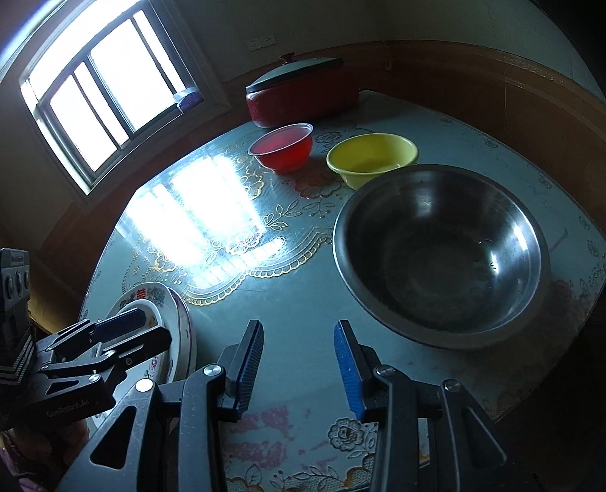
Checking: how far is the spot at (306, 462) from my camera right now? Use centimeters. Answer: Somewhere near 13.0 centimeters.
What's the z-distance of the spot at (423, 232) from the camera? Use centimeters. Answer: The depth is 20.6 centimeters.
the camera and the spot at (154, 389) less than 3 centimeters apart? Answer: Nope
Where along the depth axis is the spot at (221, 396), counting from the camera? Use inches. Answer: About 2.8 inches.
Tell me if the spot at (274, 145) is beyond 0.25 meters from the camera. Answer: Yep
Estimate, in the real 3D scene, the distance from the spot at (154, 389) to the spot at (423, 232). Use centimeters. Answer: Looks like 23.9 centimeters.
